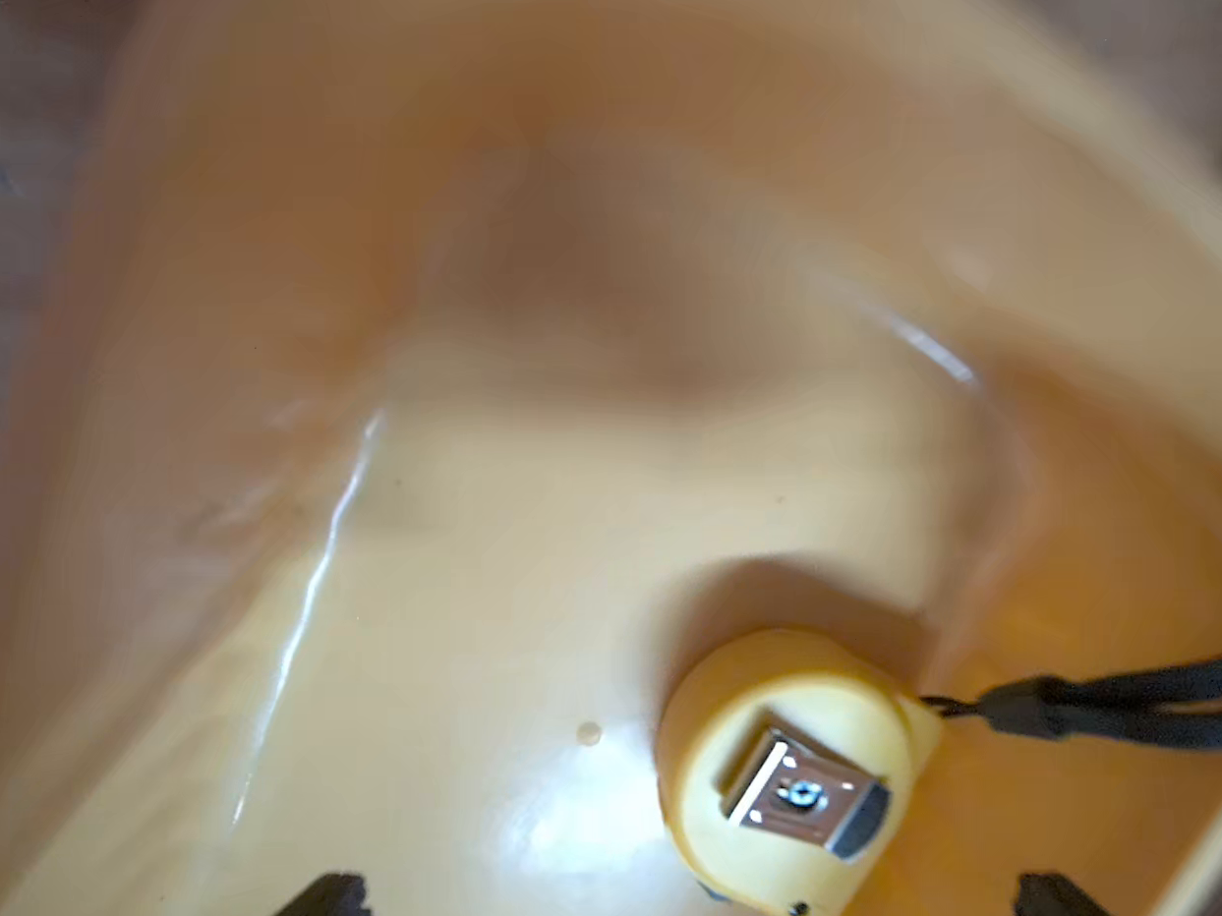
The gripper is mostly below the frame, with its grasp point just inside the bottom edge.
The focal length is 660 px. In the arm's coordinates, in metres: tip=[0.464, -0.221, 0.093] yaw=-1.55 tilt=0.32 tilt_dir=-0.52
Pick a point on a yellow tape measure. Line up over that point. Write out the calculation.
Yellow tape measure: pixel (794, 775)
Where the gripper would land: (629, 708)
Offset right in the picture ≈ 0.033 m
Offset up in the picture ≈ -0.007 m
Picture right, in the arm's axes = (cos(yaw), sin(yaw)) = (cos(-1.55), sin(-1.55)) = (0.021, -1.000)
Picture up, in the arm's axes = (-sin(yaw), cos(yaw)) = (1.000, 0.021)
Move = offset right × picture right + offset up × picture up = 0.033 × (0.021, -1.000) + (-0.007) × (1.000, 0.021) = (-0.006, -0.033) m
Goal = tip + move = (0.464, -0.221) + (-0.006, -0.033) = (0.458, -0.254) m
Length of the move = √((-0.006)² + (-0.033)²) = 0.034 m
Lined up already (within 0.02 m)? 0.034 ≥ 0.02, so no
